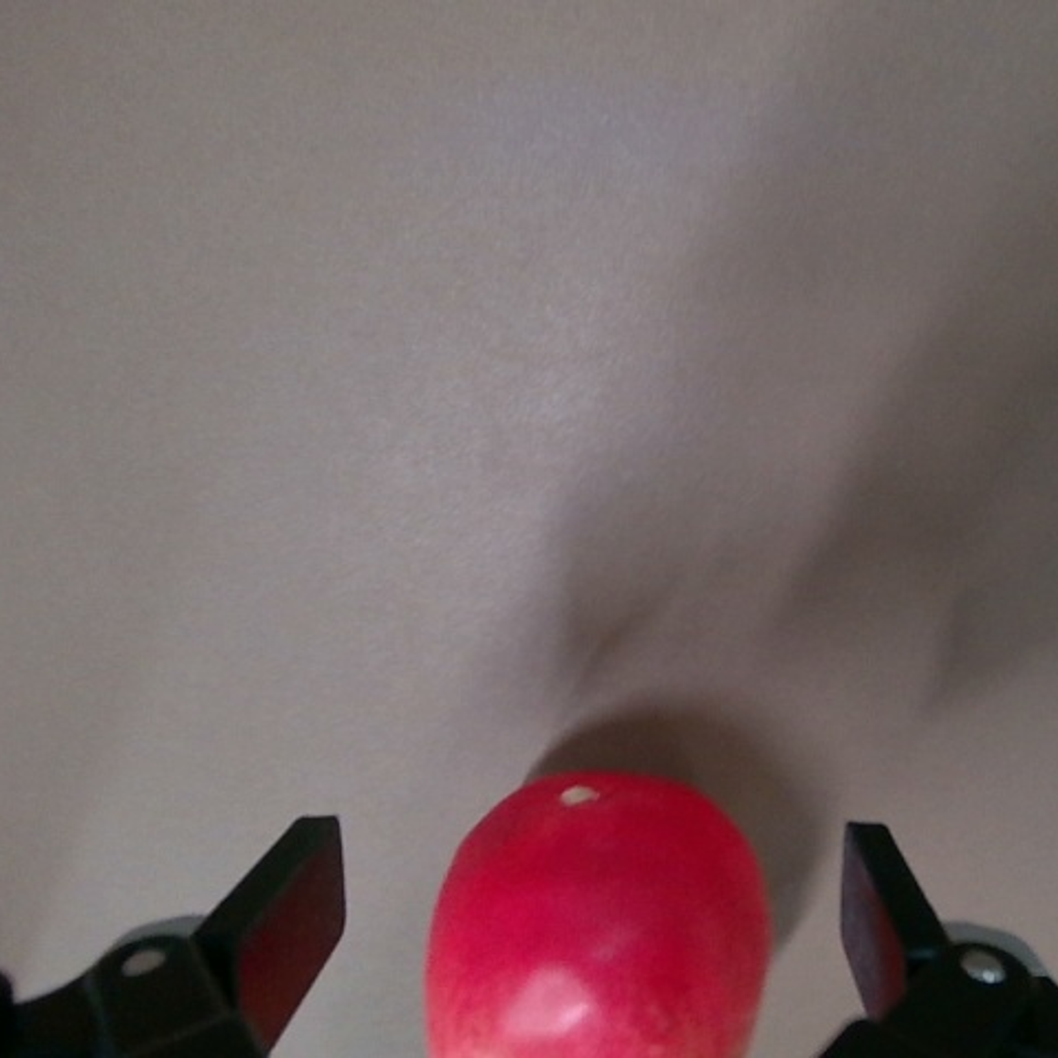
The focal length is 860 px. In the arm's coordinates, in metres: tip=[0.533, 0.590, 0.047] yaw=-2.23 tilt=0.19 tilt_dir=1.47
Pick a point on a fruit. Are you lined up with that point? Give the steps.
Fruit: pixel (600, 915)
Where the gripper would land: (607, 822)
Error right in the image ≈ 0.002 m
Error up in the image ≈ -0.010 m
Image right, in the arm's axes = (cos(yaw), sin(yaw)) = (cos(-2.23), sin(-2.23)) = (-0.612, -0.790)
Image up, in the arm's axes = (-sin(yaw), cos(yaw)) = (0.790, -0.612)
Move = error right × image right + error up × image up = 0.002 × (-0.612, -0.790) + (-0.010) × (0.790, -0.612) = (-0.009, 0.005) m
Goal = tip + move = (0.533, 0.590) + (-0.009, 0.005) = (0.524, 0.595) m
Distance to move = √((-0.009)² + 0.005²) = 0.010 m
Lined up (within 0.02 m)? 0.010 < 0.02, so yes
